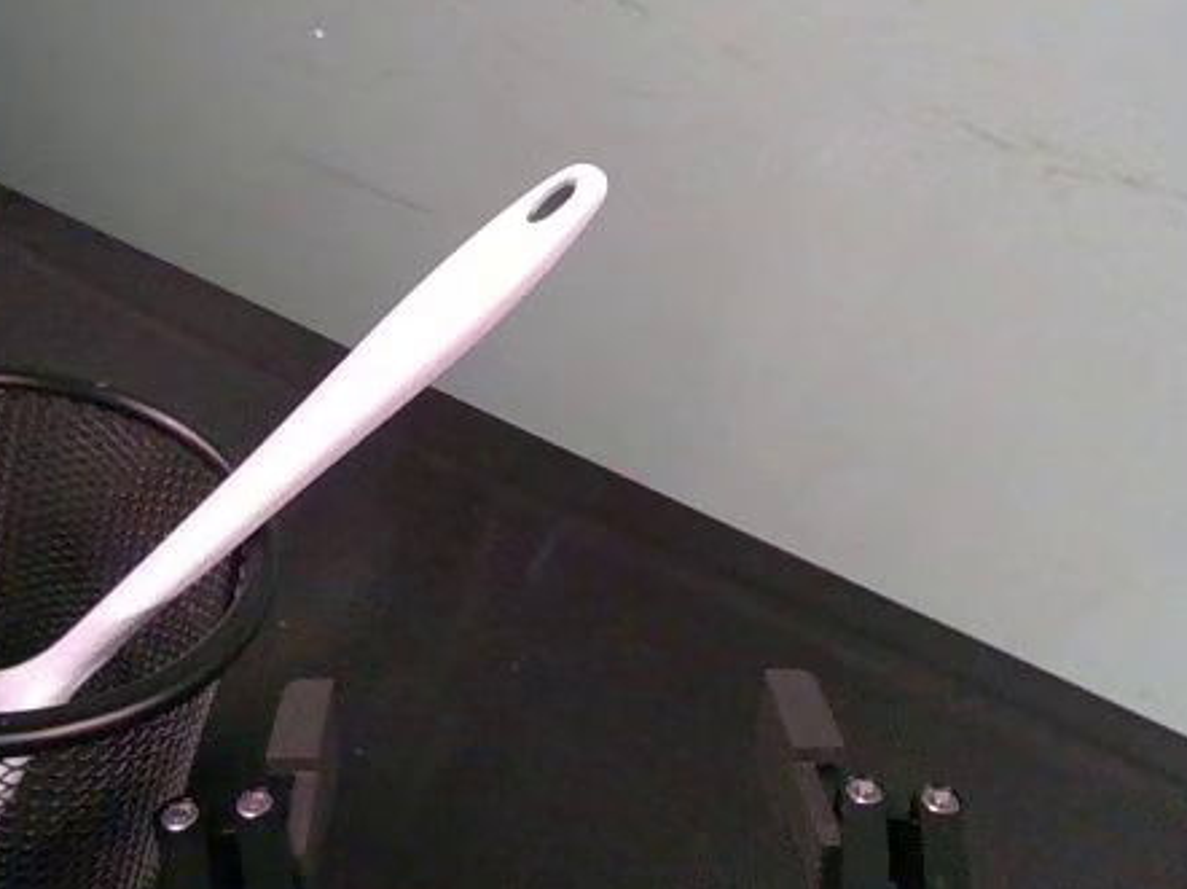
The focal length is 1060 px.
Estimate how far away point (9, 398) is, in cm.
20.4
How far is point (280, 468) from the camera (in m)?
0.184
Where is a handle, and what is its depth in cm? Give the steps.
Position in the image: (457, 304)
Opposite edges: (65, 678), (597, 170)
Size in pixels = sqrt((597 - 65)^2 + (678 - 170)^2) = 736 px
Actual size ≈ 12.9 cm
Depth = focal length * actual size / size in pixels = 1060 * 12.9 / 736 = 18.6 cm
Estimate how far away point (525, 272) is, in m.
0.183
